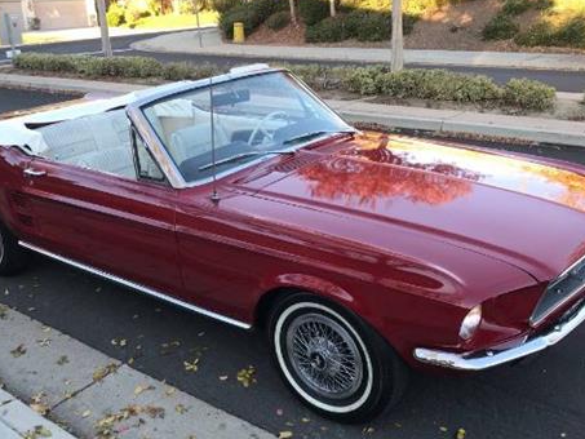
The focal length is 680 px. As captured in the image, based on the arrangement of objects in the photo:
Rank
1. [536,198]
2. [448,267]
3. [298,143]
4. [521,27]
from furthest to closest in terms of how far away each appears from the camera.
[521,27], [298,143], [536,198], [448,267]

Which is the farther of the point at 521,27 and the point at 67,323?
the point at 521,27

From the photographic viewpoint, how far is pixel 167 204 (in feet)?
11.7

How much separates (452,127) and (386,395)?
6.84 meters

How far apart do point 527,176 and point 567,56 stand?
16609 millimetres

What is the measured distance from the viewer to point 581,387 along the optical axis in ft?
11.1

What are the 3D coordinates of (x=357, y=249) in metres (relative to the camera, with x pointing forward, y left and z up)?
(2.87, -0.27, -0.13)

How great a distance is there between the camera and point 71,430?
325 centimetres

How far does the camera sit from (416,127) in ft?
31.7

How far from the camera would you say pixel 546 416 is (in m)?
3.20

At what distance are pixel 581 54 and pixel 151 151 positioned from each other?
1777 centimetres

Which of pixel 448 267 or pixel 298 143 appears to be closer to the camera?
pixel 448 267

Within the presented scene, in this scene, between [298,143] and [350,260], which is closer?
[350,260]

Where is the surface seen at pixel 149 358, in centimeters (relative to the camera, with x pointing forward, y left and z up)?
(390, 83, -80)

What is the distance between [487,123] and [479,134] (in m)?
0.25

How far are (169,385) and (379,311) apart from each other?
4.58 ft

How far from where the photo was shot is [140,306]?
14.8 feet

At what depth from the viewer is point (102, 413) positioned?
11.1 ft

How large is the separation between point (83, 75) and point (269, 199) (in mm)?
14946

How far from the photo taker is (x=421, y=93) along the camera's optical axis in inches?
439

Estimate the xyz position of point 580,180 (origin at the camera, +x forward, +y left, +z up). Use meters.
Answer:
(3.68, -1.54, 0.21)

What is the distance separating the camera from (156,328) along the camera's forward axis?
4.23 metres

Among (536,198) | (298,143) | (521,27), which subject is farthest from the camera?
(521,27)
